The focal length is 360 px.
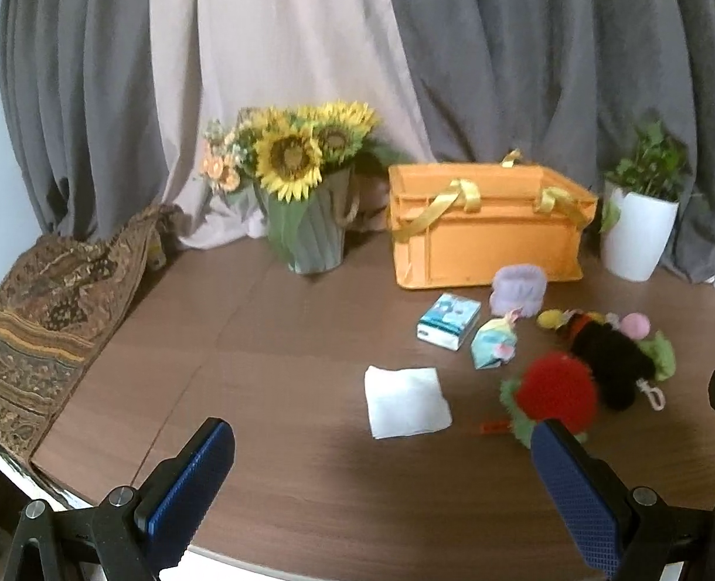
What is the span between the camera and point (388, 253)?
61.8 cm

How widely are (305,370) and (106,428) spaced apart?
0.263 m

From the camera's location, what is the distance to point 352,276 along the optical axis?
55.9 cm

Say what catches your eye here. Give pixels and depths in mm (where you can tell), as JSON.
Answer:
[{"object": "patterned cloth", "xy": [47, 318]}, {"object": "pastel pouch", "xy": [494, 346], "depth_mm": 347}, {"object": "small blue-white pack", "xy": [449, 321], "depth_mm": 398}, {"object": "folded white cloth", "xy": [406, 401], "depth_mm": 331}, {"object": "round wooden table", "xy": [282, 342], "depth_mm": 440}, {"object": "grey vase", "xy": [308, 230], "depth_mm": 530}]

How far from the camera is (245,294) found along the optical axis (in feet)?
1.812

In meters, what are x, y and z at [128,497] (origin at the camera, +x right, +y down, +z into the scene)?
(-0.055, 0.046, 0.061)

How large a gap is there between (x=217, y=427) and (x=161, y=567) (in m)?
0.046

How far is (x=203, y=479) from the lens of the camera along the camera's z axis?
80 mm

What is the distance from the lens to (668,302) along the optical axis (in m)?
0.422

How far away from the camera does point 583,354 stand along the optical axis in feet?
1.089

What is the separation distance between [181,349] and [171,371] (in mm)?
43

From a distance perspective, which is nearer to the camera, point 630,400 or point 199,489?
point 199,489

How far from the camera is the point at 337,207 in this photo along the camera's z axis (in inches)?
20.46

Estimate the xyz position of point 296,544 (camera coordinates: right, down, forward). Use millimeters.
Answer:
(-51, 193, 225)

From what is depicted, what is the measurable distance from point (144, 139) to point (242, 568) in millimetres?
821

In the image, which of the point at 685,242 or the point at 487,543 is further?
the point at 685,242

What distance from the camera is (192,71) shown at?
561 mm

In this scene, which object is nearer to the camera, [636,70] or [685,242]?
[636,70]
